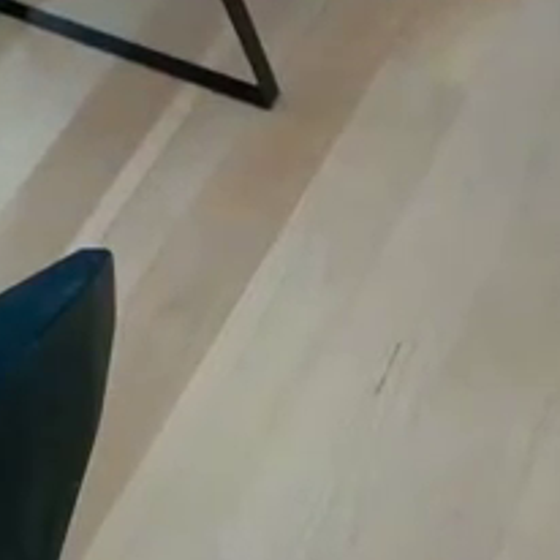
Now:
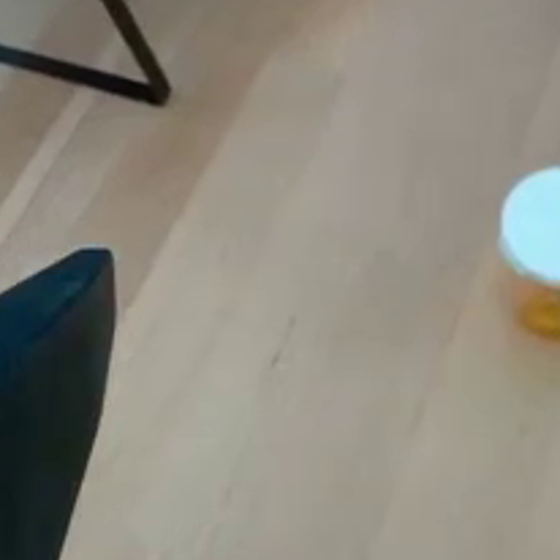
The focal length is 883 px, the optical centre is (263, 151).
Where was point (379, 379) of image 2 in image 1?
[489, 422]
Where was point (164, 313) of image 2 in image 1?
[263, 330]
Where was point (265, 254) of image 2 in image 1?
[372, 276]
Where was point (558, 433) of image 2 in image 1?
out of view
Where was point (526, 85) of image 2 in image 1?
out of view
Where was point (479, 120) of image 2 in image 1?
out of view
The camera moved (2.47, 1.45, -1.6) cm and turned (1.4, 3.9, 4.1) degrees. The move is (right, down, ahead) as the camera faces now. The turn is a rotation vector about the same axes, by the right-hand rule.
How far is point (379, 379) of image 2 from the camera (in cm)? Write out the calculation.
In image 1: (489, 422)
Lens distortion: small
Without the rotation = (489, 422) rotated by (-1.4, -3.9, -4.1) degrees = (447, 427)
Shift in x = 447 - 379 = 68 px
Pixels from centre = 447 - 263 = 184 px
Depth = (focal length * move right - pixels from centre * move ahead) / shift = (883 * 2.47 - 184 * (-1.6)) / 68 = (2181.01 - (-294.4)) / 68 = 2475.41 / 68 = 36.4 cm
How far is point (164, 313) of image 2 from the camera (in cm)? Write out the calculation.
In image 1: (263, 330)
Lens distortion: small
Without the rotation = (263, 330) rotated by (-1.4, -3.9, -4.1) degrees = (216, 355)
Shift in x = 216 - 164 = 52 px
Pixels from centre = 216 - 263 = -47 px
Depth = (focal length * move right - pixels from centre * move ahead) / shift = (883 * 2.47 - (-47) * (-1.6)) / 52 = (2181.01 - 75.2) / 52 = 2105.81 / 52 = 40.5 cm
